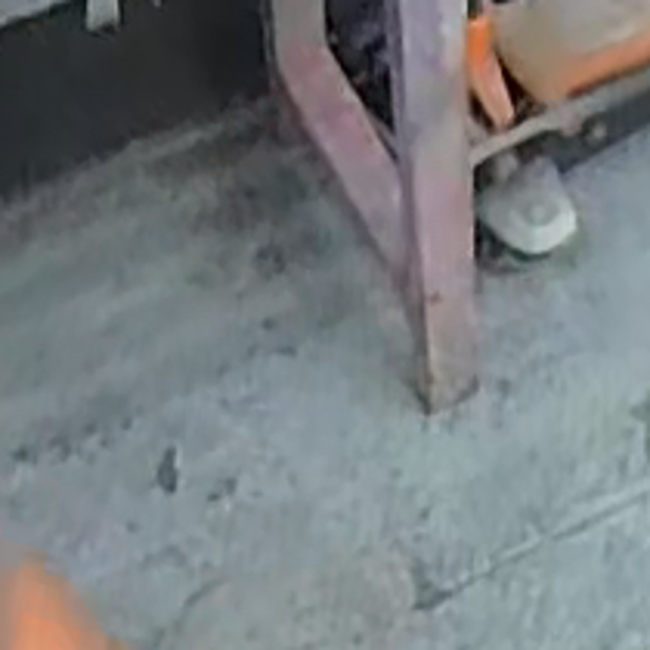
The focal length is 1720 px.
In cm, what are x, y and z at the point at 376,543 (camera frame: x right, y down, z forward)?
(4.7, 20.0, 158.6)

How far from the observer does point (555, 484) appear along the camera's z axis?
1573mm

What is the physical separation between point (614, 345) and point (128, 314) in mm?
479

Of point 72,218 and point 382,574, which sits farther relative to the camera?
point 72,218

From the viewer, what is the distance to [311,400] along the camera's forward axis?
1.652 metres

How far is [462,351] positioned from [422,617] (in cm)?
24.3

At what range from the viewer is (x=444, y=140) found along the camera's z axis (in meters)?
1.268

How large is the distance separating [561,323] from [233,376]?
321mm

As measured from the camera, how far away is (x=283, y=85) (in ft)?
5.338

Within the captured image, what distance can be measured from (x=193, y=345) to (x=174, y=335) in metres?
0.022

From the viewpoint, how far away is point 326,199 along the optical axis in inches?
70.19

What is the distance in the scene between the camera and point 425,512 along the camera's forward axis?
5.190ft

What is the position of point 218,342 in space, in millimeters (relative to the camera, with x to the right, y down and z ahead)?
(-104, 16, 1686)

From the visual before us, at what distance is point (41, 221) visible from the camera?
194.4 centimetres

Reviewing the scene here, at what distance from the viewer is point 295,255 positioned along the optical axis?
5.590ft

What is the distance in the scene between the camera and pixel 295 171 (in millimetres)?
1799

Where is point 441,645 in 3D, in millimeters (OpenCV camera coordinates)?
(103, 282, 1528)

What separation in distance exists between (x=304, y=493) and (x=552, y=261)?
32.7cm

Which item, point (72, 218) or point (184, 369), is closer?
point (184, 369)

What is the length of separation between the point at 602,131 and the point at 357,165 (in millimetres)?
256

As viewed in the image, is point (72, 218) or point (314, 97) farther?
point (72, 218)
